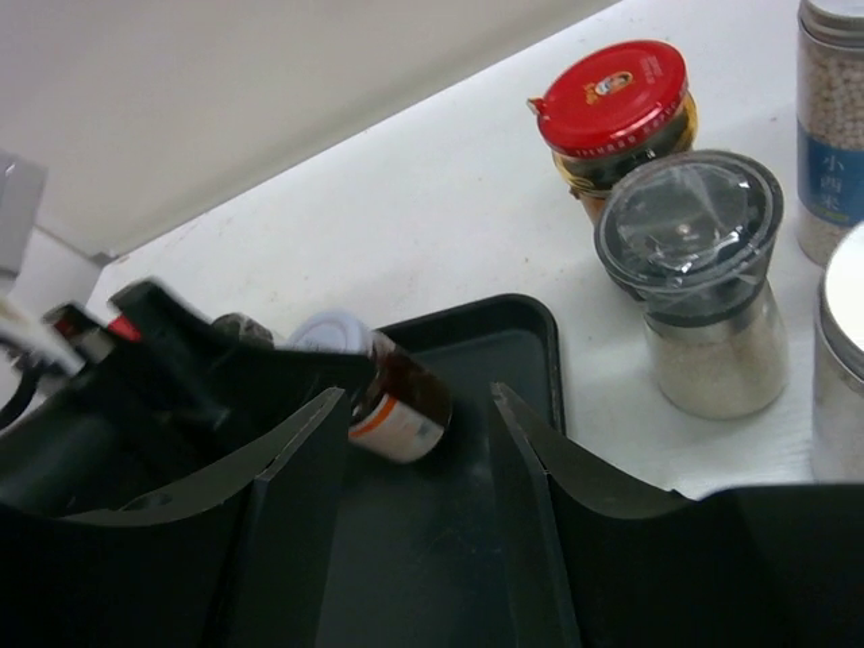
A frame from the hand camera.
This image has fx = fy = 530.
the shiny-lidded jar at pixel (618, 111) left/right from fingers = 8.5 cm right.
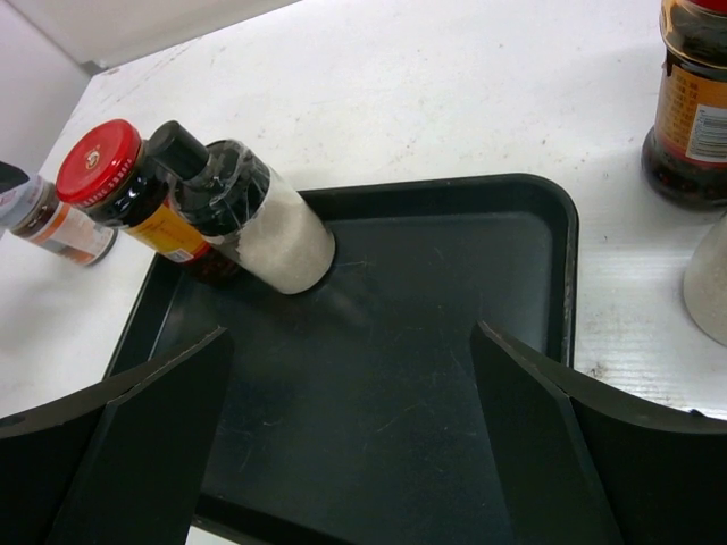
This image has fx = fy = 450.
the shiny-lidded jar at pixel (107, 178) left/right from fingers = 15.1 cm left.
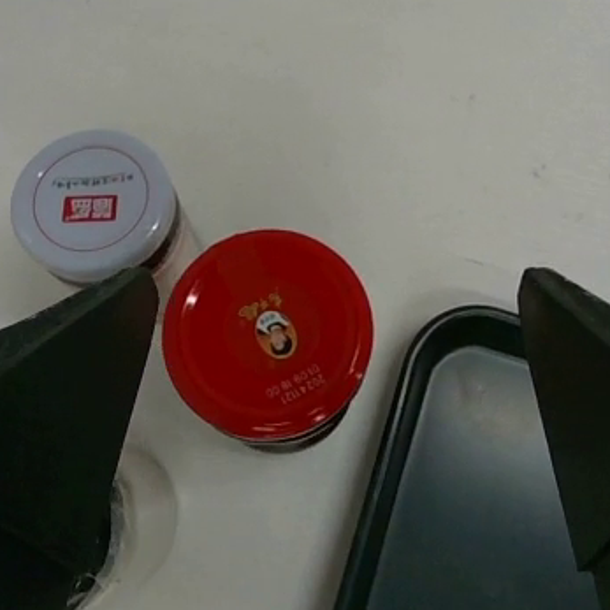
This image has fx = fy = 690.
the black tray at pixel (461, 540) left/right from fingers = 5.4 cm right.
